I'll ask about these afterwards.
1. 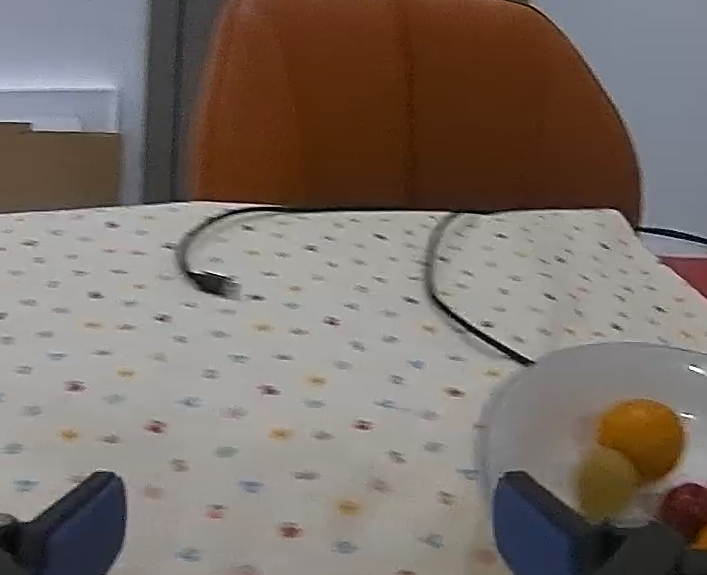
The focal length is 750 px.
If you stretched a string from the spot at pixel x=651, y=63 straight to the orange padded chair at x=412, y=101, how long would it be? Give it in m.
About 0.82m.
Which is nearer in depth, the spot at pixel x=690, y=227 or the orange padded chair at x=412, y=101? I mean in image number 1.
The orange padded chair at x=412, y=101.
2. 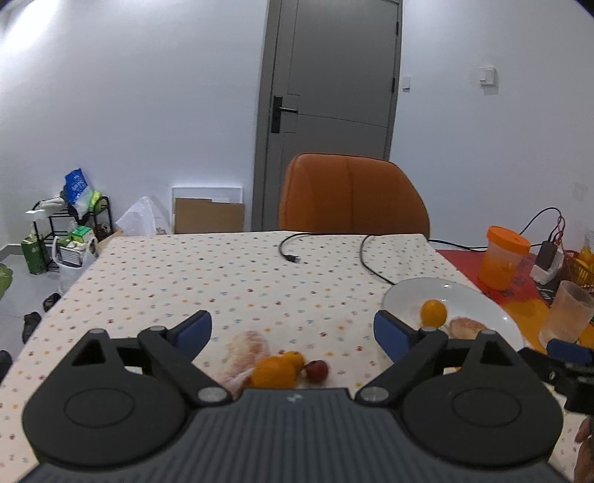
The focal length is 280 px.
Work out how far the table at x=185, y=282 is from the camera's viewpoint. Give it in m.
About 0.38m.
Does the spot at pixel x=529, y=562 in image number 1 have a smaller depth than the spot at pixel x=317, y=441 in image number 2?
Nope.
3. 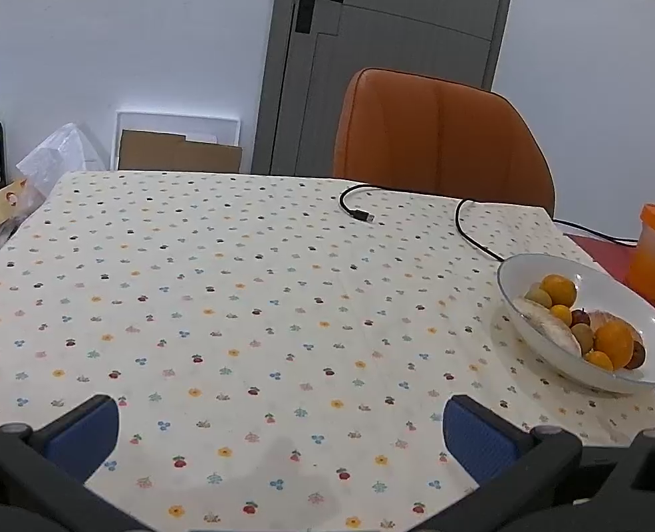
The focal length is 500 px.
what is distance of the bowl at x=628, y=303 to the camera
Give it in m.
About 0.46m.
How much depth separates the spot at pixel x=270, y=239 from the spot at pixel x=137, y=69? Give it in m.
About 1.10m.
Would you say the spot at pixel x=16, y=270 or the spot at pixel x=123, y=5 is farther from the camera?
The spot at pixel x=123, y=5.
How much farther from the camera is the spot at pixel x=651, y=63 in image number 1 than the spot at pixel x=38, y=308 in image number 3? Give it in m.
0.97m.
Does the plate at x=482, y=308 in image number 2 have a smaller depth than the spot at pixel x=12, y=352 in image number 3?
Nope.
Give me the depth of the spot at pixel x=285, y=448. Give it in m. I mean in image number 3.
About 0.27m.
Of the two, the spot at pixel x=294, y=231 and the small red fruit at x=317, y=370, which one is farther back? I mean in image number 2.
The spot at pixel x=294, y=231.
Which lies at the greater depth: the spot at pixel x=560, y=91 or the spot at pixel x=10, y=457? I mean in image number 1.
The spot at pixel x=560, y=91.
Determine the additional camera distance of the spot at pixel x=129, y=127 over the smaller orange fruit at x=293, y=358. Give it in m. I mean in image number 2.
About 1.13m.
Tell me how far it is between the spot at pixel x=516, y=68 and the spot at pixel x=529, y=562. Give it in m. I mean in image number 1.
About 0.66m.
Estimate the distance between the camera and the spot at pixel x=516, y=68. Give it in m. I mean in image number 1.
About 0.72m.
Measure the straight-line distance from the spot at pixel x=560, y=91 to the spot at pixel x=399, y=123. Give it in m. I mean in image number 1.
About 0.18m.
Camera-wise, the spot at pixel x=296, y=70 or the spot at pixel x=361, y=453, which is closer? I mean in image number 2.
The spot at pixel x=361, y=453.
